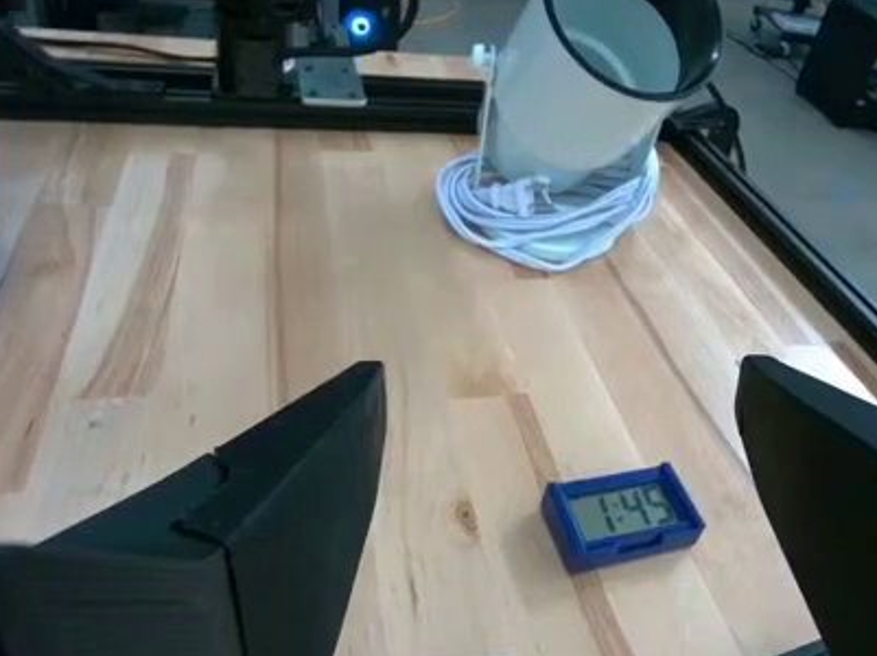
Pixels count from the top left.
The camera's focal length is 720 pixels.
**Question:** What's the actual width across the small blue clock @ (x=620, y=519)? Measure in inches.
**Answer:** 1.4in.

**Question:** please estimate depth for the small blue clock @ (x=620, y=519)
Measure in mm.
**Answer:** 302mm.

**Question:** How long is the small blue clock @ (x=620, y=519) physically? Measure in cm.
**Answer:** 6.3cm.

